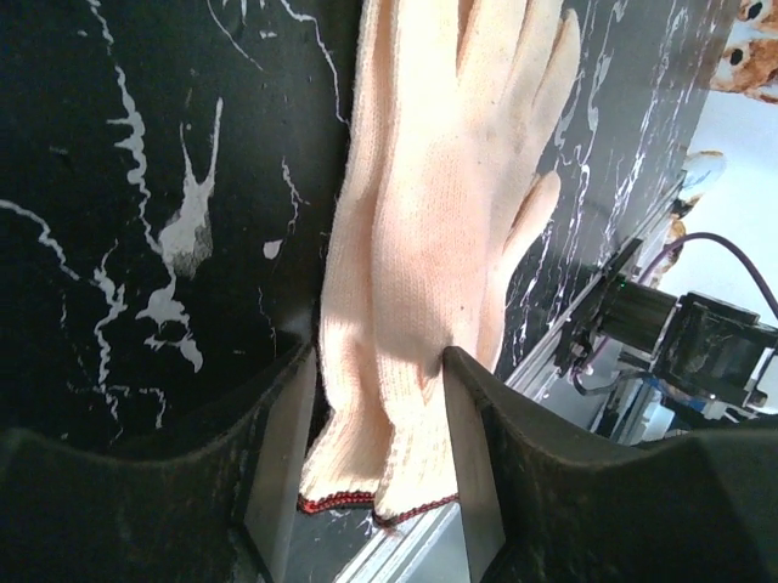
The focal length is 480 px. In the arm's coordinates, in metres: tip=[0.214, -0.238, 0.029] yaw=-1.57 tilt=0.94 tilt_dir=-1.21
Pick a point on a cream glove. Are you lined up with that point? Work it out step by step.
Cream glove: at (474, 120)
Spot straight below the gripper: (377, 355)
Gap right in the image ≈ 0.048 m
Gap up in the image ≈ 0.062 m
Image right, in the arm's axes = (cos(yaw), sin(yaw)) = (cos(-1.57), sin(-1.57)) = (0.001, -1.000)
Image up, in the arm's axes = (-sin(yaw), cos(yaw)) = (1.000, 0.001)
Move = gap right × image right + gap up × image up = 0.048 × (0.001, -1.000) + 0.062 × (1.000, 0.001) = (0.062, -0.048) m
Goal = tip + move = (0.214, -0.238) + (0.062, -0.048) = (0.276, -0.286) m
Distance to move = √(0.062² + (-0.048)²) = 0.078 m
Lined up (within 0.02 m)? 0.078 ≥ 0.02, so no
